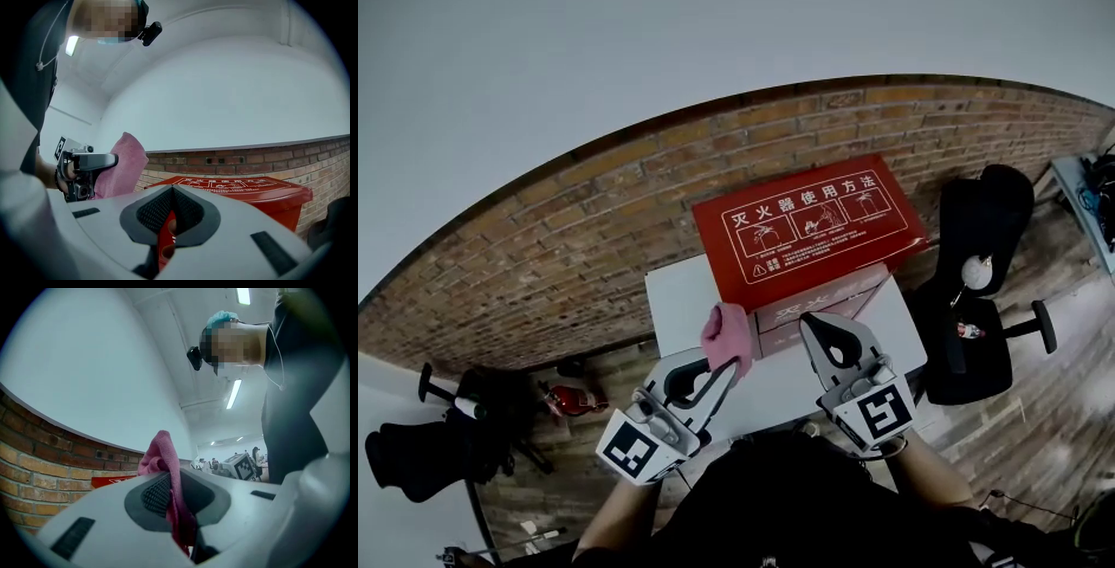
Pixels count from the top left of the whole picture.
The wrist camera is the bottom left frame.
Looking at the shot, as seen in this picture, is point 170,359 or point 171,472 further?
point 170,359

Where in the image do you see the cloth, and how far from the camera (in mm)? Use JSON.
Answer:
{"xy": [164, 462], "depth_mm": 101}

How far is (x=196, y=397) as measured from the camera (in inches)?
83.98

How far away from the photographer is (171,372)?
149.5 cm

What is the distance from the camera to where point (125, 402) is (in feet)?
1.345

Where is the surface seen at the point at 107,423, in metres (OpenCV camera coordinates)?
(-0.299, -0.029, 0.306)

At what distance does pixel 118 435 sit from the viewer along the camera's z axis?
0.361 meters

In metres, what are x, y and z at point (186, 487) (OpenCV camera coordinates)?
(0.014, 0.068, 0.084)

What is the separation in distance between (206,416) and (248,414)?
69.44 inches

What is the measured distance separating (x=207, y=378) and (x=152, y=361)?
1326 millimetres

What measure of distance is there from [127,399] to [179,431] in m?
1.109

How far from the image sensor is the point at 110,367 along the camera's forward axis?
0.299 metres

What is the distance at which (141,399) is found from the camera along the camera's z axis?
1.865 feet

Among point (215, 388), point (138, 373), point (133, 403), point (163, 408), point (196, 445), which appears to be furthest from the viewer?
point (196, 445)

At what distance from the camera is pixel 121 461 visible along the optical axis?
483mm

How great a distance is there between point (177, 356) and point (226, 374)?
3.678 feet

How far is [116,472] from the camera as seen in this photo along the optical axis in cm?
42.8

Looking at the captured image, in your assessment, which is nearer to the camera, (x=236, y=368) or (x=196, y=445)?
(x=236, y=368)
